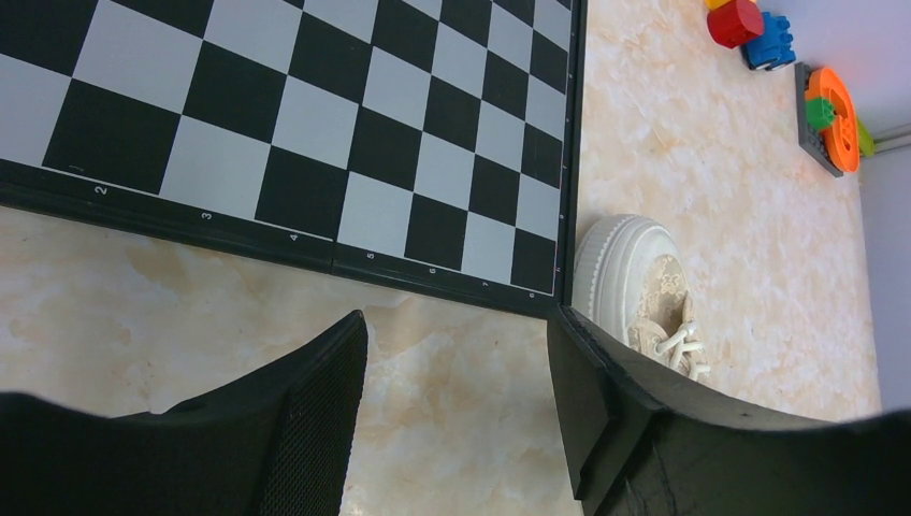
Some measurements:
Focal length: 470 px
Suppose someone pokes the shoe near <631, 287> so it slides left in the picture; does it go away from the centre or toward the centre of the frame? Return JSON. -> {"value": "toward the centre"}
Is the shoe near <631, 287> inside a full-height crop that spans from the image's right edge to the gripper? Return JSON. -> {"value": "yes"}
